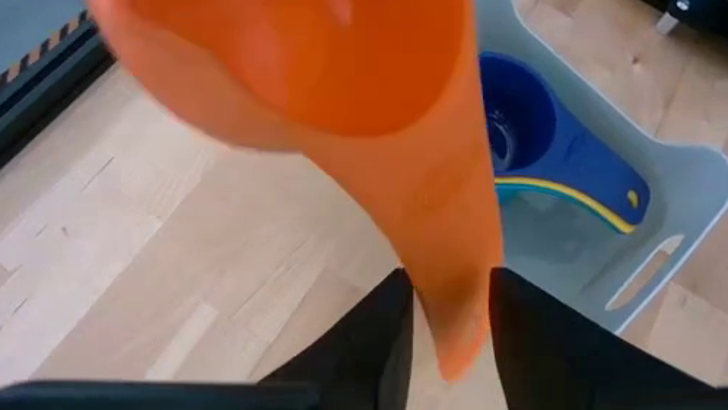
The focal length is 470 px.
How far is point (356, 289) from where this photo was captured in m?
0.276

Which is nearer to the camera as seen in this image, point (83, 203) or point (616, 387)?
point (616, 387)

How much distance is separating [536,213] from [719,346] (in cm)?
13.5

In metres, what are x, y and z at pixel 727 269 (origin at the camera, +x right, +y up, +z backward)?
(0.233, -0.041, -0.282)

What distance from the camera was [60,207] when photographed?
29.0 centimetres

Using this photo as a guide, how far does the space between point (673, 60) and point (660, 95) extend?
3.6 cm

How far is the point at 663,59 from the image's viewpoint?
335 mm

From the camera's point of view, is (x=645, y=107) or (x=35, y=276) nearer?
(x=35, y=276)

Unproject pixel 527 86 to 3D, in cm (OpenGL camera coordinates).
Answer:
(9.2, 6.7, -25.9)

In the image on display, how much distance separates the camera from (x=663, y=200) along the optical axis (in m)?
0.243

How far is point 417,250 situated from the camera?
0.102 metres

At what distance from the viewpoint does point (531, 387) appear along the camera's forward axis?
7.7 cm

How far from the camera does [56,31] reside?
4.503 ft

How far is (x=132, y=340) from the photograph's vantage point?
0.266m

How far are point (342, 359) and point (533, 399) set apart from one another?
1.37 inches

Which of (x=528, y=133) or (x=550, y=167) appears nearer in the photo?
(x=550, y=167)

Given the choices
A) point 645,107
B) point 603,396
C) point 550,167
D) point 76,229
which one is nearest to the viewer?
point 603,396

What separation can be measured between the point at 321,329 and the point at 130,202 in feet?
0.448

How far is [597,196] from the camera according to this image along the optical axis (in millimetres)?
238

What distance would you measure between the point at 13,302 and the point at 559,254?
1.018 feet

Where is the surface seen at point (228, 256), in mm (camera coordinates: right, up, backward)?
(-78, -30, -282)

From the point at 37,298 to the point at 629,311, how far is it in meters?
0.303

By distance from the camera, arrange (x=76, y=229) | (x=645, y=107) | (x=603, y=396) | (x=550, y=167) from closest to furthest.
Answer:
(x=603, y=396) → (x=550, y=167) → (x=76, y=229) → (x=645, y=107)
